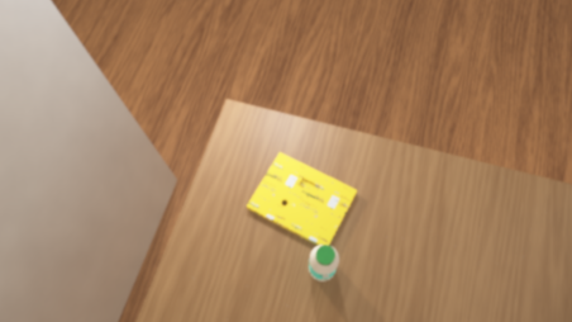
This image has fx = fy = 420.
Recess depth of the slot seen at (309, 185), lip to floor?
6 mm

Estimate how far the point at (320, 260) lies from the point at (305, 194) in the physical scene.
170 mm

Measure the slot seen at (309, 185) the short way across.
18 mm

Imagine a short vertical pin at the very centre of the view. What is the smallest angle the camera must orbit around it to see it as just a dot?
25°

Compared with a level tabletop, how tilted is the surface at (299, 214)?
0°

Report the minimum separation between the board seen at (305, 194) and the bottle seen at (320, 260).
9 mm

